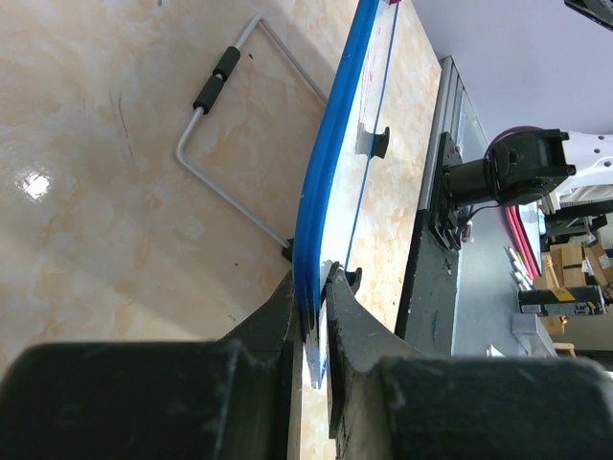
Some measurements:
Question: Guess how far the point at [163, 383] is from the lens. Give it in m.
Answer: about 0.032 m

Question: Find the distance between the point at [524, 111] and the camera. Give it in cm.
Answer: about 75.6 cm

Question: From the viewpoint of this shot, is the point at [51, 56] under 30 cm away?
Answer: yep

